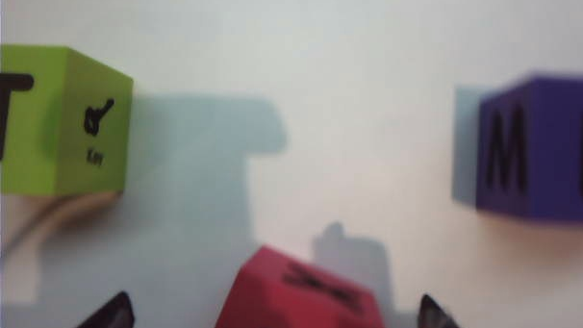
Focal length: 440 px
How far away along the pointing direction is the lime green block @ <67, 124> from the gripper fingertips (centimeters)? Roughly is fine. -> 7 cm forward.
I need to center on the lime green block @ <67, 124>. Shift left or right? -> The lime green block @ <67, 124>? left.
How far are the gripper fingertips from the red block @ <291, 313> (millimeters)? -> 47 mm, roughly.
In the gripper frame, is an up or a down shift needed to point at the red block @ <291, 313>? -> It's down in the gripper's frame.
